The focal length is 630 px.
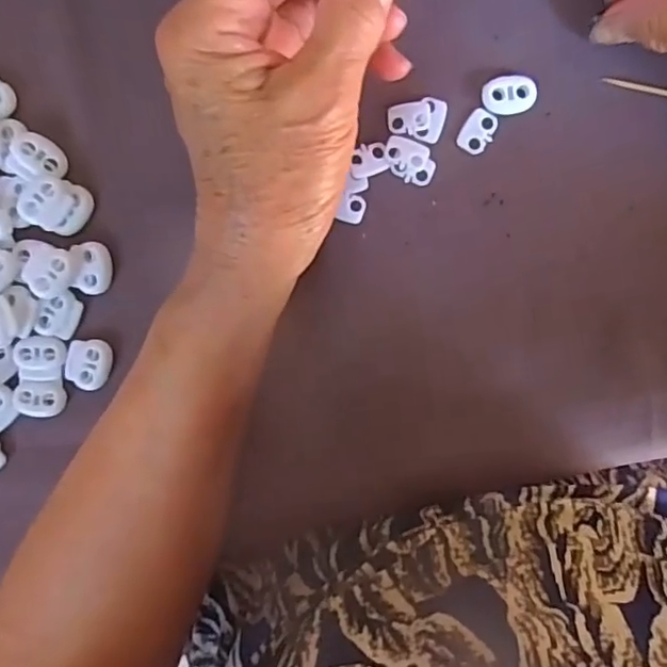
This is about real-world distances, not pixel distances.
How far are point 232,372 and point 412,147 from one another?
0.399 feet

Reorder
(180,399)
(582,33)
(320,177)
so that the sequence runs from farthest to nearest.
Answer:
(582,33), (180,399), (320,177)

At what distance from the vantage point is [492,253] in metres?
0.272

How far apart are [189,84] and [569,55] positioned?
164mm

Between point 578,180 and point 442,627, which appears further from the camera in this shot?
point 578,180

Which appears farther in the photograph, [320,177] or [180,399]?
[180,399]

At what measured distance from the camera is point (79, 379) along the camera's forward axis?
281mm

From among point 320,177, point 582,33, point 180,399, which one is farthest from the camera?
point 582,33

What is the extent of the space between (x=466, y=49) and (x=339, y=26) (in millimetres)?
93

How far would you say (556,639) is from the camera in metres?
0.199

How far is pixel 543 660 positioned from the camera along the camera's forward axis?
0.631ft

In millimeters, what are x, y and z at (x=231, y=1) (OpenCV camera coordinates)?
(-31, -101, 187)

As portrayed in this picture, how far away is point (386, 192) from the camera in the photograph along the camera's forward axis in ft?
0.879

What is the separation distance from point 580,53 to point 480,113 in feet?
0.162

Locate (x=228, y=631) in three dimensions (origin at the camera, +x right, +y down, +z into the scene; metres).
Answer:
(-0.053, 0.153, 0.332)

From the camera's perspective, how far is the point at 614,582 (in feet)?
0.742

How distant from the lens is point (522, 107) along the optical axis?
258 mm

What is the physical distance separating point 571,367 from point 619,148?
0.097 meters

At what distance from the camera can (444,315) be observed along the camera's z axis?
28.0cm

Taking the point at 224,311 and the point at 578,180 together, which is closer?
the point at 224,311

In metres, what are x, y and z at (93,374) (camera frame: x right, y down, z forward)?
(-0.105, 0.018, 0.281)

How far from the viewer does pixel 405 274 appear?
10.86 inches

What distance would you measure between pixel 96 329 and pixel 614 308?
22.9cm
